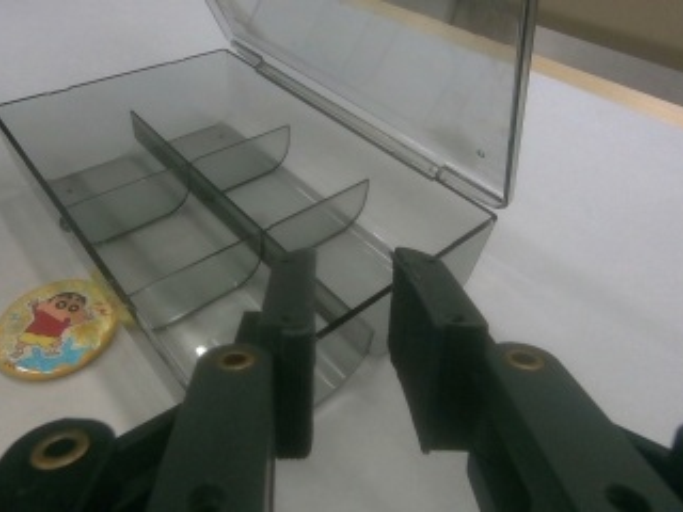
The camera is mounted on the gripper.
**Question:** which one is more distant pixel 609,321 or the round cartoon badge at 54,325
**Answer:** Pixel 609,321

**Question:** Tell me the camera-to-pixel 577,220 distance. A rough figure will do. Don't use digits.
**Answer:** Twenty-five centimetres

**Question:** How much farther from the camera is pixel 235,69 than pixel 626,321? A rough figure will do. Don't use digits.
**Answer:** Five centimetres

